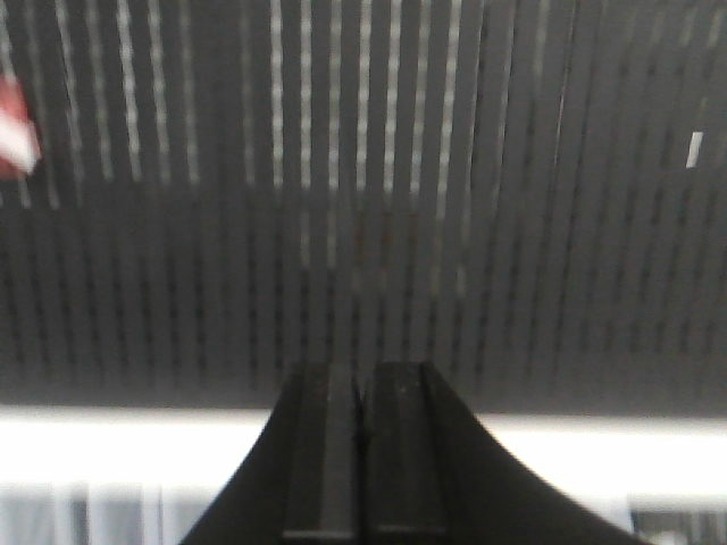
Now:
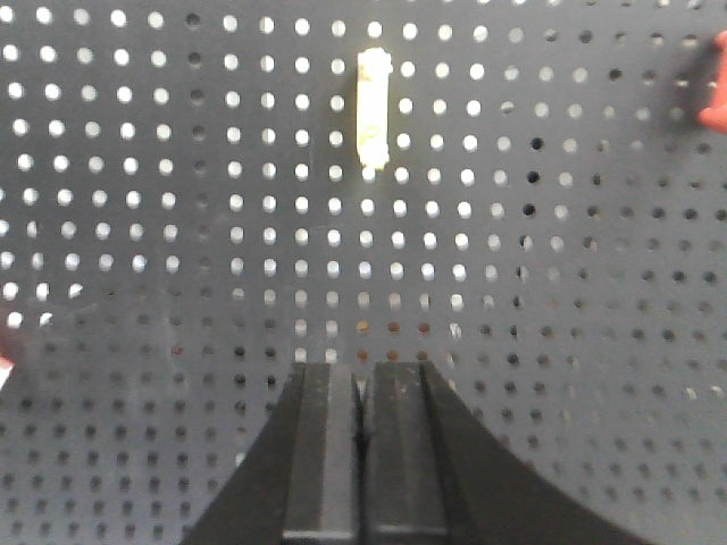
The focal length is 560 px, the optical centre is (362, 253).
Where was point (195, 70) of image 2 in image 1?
out of view
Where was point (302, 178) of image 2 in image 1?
out of view
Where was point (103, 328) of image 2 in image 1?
[123, 118]
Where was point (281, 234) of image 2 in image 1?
[286, 24]
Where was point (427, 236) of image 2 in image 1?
[422, 27]
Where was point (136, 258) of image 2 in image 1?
[154, 47]
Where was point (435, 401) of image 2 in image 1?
on the gripper
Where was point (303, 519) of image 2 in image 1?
on the gripper
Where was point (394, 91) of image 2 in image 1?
out of view
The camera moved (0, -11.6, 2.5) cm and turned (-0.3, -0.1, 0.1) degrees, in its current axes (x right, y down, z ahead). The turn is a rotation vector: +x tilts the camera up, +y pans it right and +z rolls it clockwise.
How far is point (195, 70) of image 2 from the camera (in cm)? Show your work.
Match in image 1: out of view, so can't triangulate
Estimated depth ~ 25.9 cm
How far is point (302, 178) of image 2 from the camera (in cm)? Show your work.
Match in image 1: out of view, so can't triangulate
Estimated depth ~ 27.3 cm
